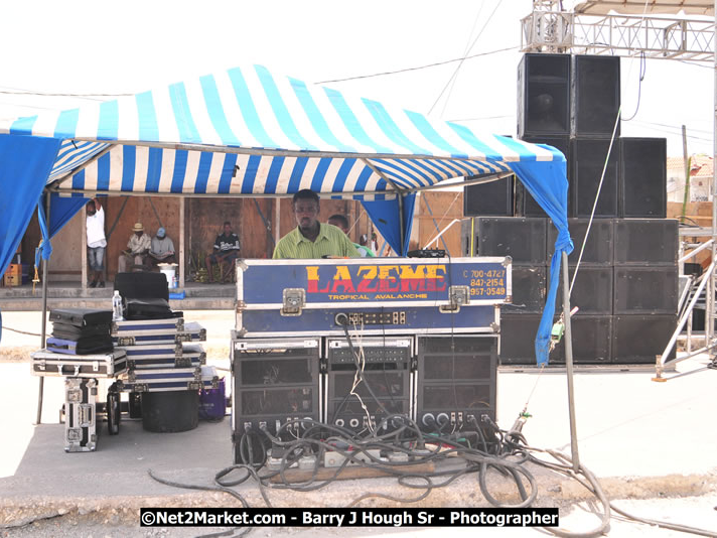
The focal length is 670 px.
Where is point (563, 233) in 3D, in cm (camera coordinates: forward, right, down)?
(513, 158, -28)

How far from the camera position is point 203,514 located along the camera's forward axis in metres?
4.26

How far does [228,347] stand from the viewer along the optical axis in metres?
10.6

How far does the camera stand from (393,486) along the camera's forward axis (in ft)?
14.9

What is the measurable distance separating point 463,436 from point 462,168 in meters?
2.53

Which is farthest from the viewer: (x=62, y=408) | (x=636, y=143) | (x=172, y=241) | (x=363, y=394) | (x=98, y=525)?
(x=172, y=241)

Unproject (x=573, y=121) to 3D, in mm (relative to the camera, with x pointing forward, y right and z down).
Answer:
(9370, 3016, -2070)

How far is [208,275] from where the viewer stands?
17804 millimetres

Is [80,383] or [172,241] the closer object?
[80,383]

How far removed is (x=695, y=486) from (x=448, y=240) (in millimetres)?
15646

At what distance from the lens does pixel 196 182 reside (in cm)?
727

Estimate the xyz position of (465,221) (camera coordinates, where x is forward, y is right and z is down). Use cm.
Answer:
(963, 155, -69)

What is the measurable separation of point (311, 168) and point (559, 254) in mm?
3187

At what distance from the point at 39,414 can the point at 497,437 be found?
4.16m

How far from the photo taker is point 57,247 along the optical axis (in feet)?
58.5

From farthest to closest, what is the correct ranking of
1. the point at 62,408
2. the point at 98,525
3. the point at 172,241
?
the point at 172,241
the point at 62,408
the point at 98,525

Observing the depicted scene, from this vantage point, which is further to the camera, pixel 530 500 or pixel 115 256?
pixel 115 256

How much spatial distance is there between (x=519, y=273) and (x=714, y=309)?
356 cm

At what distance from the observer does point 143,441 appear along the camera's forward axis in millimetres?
5634

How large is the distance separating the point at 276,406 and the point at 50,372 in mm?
1822

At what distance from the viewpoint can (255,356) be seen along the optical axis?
4.86 metres

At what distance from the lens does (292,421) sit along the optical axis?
4892 millimetres

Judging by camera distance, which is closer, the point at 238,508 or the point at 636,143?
the point at 238,508
